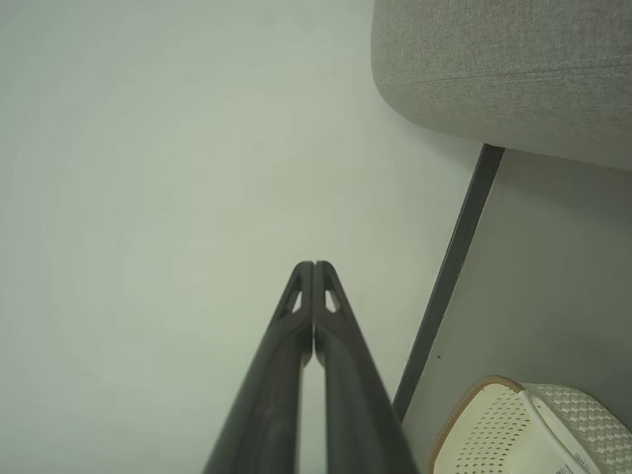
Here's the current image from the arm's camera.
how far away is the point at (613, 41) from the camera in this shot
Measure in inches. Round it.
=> 5 in
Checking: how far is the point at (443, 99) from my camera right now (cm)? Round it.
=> 30 cm
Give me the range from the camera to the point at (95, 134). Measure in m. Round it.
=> 0.48 m
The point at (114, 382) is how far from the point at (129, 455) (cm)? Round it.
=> 24 cm
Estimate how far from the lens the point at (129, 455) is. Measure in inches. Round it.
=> 29 in
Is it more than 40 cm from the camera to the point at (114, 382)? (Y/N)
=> Y
